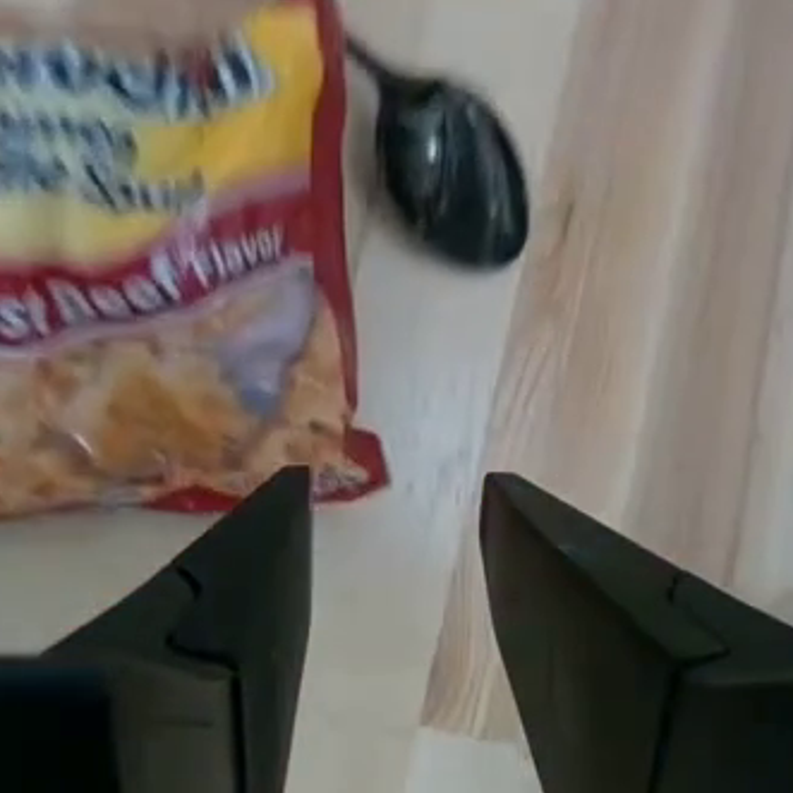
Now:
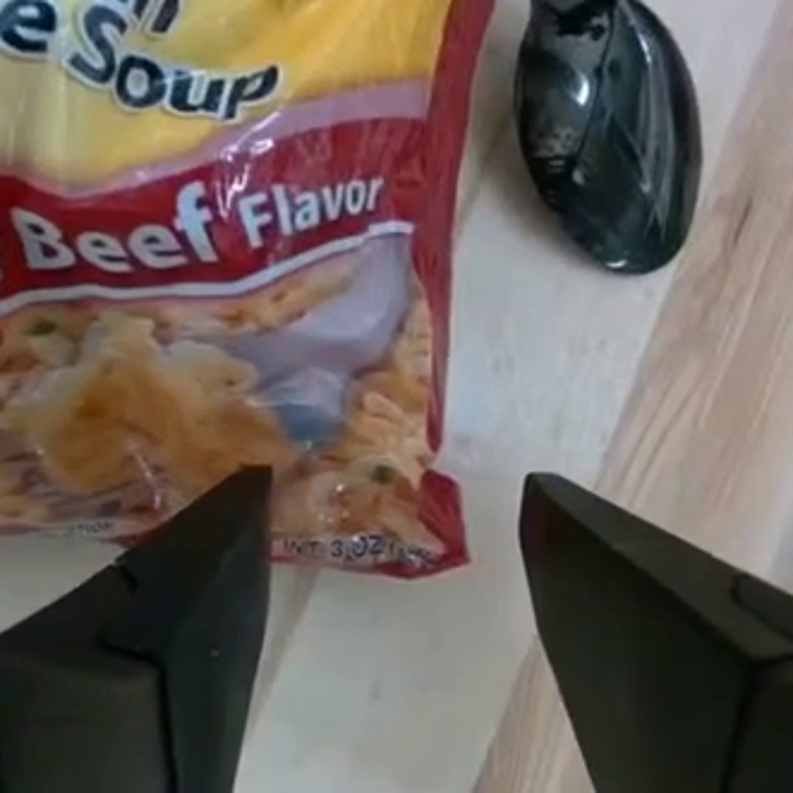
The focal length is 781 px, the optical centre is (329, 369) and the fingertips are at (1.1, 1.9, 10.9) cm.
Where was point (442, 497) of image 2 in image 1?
[364, 440]
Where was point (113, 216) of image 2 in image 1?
[115, 280]
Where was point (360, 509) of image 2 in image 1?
[304, 453]
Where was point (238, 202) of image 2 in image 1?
[191, 260]
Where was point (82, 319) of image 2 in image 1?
[101, 350]
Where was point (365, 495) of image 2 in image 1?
[305, 443]
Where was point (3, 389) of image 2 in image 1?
[56, 401]
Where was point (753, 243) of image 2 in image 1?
[579, 235]
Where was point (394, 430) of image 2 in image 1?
[319, 397]
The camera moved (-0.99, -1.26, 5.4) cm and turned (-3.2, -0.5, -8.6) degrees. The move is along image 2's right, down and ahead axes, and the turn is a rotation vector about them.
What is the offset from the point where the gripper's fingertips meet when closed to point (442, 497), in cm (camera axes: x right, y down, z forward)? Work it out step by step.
In image 1: (364, 440)
Lens distortion: small
Without the rotation = (364, 440) rotated by (3.2, 0.5, 8.6) degrees = (363, 401)
Parallax in y = 401 - 497 = -96 px
Pixels from centre = 401 - 369 = 32 px
Depth = (focal length * move down - pixels from centre * move ahead) / parallax = (781 * (-1.26) - 32 * 5.4) / (-96) = (-984.06 - 172.8) / (-96) = -1156.86 / (-96) = 12.1 cm
Right of the camera = (x - centre x) * depth / focal length = (442 - 329) * 12.1 / 781 = 1.8 cm
Down from the camera = (y - centre y) * depth / focal length = (497 - 369) * 12.1 / 781 = 2.0 cm
Offset = (right, down, depth) - fingertips = (1.8, 2.0, 12.1) - (1.1, 1.9, 10.9) = (0.7, 0.1, 1.2) cm
Between the fingers? maybe
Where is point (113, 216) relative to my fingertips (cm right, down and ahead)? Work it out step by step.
In image 1: (115, 280)
Lens distortion: small, but the point shifts too little to triangulate reliably
Depth ≈ 9.0 cm
Right of the camera = (x - centre x) * depth / focal length = (113 - 329) * 9.0 / 781 = -2.5 cm
Down from the camera = (y - centre y) * depth / focal length = (216 - 369) * 9.0 / 781 = -1.8 cm
Offset = (right, down, depth) - fingertips = (-2.5, -1.8, 9.0) - (1.1, 1.9, 10.9) = (-3.6, -3.7, -1.9) cm
Between the fingers? no
